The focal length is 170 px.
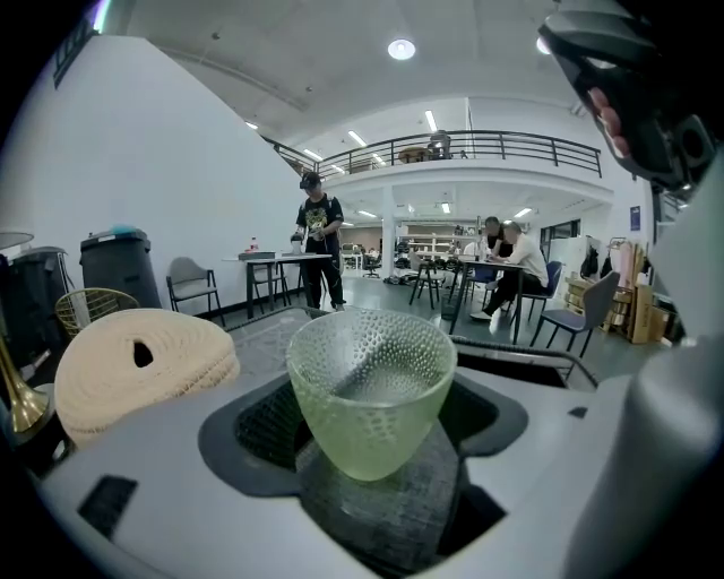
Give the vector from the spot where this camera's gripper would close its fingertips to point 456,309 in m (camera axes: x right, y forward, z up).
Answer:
(0.889, 1.408, -0.149)

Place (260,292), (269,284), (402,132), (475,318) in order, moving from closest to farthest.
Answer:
(269,284) → (475,318) → (260,292) → (402,132)

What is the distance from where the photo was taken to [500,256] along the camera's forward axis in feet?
6.434

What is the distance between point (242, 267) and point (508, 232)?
3423 millimetres

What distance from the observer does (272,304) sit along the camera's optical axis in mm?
1190

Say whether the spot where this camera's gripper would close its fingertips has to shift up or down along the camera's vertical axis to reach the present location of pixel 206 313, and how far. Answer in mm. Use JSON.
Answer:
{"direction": "down", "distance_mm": 257}

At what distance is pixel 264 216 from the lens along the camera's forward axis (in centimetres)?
221.6

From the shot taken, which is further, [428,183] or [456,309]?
[428,183]

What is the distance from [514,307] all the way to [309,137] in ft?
24.116

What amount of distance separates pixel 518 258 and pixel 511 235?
1.025 ft

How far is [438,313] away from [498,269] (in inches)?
40.19

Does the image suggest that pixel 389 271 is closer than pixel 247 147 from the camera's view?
No

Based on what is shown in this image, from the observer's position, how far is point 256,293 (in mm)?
2253

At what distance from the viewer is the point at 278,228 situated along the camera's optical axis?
249.4cm

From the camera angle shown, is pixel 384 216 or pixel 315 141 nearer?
pixel 384 216

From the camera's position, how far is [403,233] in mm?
4087

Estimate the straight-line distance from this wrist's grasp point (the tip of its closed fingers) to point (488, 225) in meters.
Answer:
2.595

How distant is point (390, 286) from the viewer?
3686 mm

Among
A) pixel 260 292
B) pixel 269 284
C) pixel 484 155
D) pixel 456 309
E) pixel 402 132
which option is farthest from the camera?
pixel 402 132

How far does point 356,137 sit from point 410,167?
4081 millimetres

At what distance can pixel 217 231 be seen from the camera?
5.440 feet

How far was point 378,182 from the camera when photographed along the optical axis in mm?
3682

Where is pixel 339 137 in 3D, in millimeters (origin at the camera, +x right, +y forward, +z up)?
(-903, 5311, 5875)

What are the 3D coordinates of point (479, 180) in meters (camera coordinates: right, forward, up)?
(2.297, 2.666, 2.149)

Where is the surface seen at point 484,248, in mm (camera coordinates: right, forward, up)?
(1088, 1321, 361)

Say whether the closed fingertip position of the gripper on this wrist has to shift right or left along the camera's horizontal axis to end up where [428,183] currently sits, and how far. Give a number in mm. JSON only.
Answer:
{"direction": "right", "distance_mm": 1417}

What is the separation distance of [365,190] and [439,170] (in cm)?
183.3
